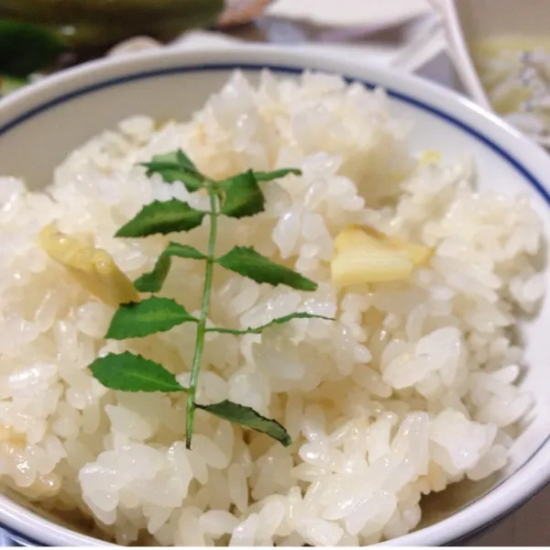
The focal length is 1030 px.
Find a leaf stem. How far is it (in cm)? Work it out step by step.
Location: (202, 318)
Edges: (187, 446), (209, 184)
Size in pixels = sqrt((209 - 187)^2 + (446 - 184)^2) = 263 px
Physical size ≈ 4.6 cm
Distance = focal length * physical size / size in pixels = 1030 * 4.6 / 263 = 18.0 cm
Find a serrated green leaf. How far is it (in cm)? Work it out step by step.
Location: (268, 324)
Edges: (206, 331), (333, 317)
Size in pixels = sqrt((333 - 206)^2 + (331 - 317)^2) = 128 px
Physical size ≈ 2.3 cm
Distance = focal length * physical size / size in pixels = 1030 * 2.3 / 128 = 18.5 cm
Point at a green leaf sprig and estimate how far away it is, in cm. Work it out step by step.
Location: (175, 313)
Edges: (186, 445), (208, 178)
Size in pixels = sqrt((208 - 186)^2 + (445 - 178)^2) = 268 px
Physical size ≈ 5.0 cm
Distance = focal length * physical size / size in pixels = 1030 * 5.0 / 268 = 19.2 cm
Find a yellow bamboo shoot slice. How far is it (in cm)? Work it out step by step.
Location: (89, 267)
Edges: (41, 231), (137, 301)
Size in pixels = sqrt((137 - 41)^2 + (301 - 231)^2) = 119 px
Physical size ≈ 2.2 cm
Distance = focal length * physical size / size in pixels = 1030 * 2.2 / 119 = 19.0 cm
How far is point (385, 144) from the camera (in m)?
0.224
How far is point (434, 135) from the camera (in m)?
0.245
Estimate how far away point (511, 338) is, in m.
0.208
